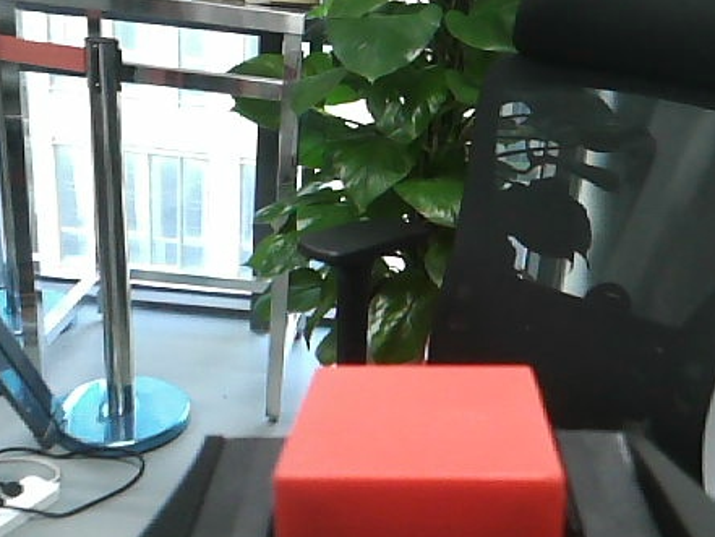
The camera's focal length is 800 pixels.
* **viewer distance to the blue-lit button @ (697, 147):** Can't see any blue-lit button.
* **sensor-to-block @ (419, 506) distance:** 0.08 m.
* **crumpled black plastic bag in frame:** Nope.
